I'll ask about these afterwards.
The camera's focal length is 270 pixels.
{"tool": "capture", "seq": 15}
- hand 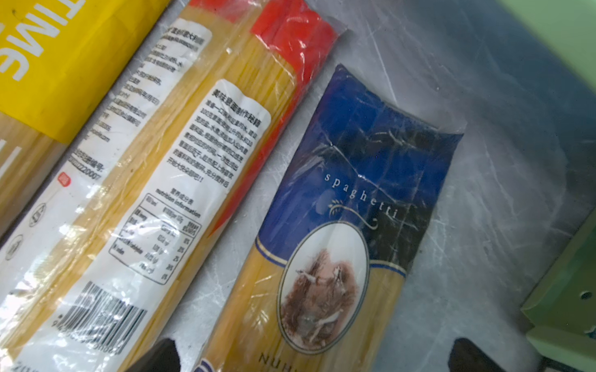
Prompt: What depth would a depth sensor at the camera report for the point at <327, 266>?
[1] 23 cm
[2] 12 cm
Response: [2]

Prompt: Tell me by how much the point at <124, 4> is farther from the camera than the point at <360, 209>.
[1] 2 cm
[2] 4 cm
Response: [2]

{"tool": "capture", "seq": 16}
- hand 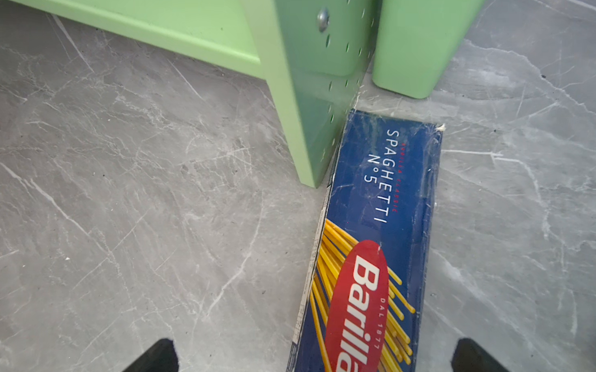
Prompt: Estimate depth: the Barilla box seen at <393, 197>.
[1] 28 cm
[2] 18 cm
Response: [2]

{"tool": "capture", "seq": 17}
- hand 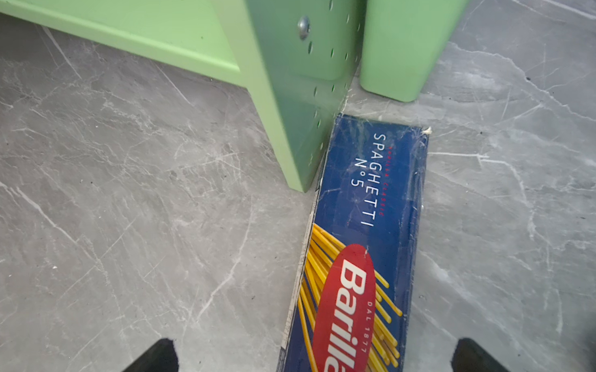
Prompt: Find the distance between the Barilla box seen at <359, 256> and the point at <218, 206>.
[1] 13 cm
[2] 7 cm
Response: [1]

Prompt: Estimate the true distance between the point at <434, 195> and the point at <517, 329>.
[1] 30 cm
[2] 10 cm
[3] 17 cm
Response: [2]

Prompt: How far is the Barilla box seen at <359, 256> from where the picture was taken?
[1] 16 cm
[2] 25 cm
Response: [1]

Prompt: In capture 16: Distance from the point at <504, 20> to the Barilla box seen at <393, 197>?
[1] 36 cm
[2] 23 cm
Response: [2]

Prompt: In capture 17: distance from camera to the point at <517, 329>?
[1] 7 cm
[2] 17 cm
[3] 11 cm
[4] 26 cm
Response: [2]

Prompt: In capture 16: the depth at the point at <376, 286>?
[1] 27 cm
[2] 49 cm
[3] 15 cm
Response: [3]

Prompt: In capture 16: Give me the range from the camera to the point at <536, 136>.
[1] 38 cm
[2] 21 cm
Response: [2]

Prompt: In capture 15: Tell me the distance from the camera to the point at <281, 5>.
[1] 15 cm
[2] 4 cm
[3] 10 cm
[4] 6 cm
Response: [1]

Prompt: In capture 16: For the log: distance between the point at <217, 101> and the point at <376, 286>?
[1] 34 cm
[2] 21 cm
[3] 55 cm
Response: [2]

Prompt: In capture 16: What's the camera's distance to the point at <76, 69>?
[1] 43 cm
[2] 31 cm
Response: [2]

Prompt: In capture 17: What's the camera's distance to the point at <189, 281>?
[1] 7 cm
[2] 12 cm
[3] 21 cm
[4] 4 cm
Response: [3]

